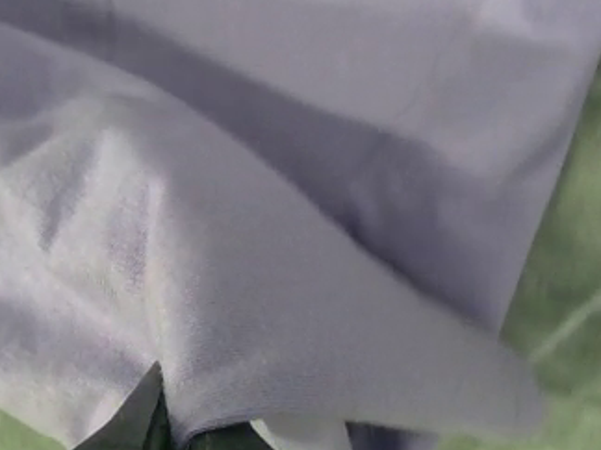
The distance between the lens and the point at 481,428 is 0.180m.
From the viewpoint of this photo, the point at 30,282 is 0.176m away.
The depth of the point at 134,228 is 0.156m.
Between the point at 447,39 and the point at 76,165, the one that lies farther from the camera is the point at 447,39.
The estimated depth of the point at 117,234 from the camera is 0.159m.
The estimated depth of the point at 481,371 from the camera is 0.185m.
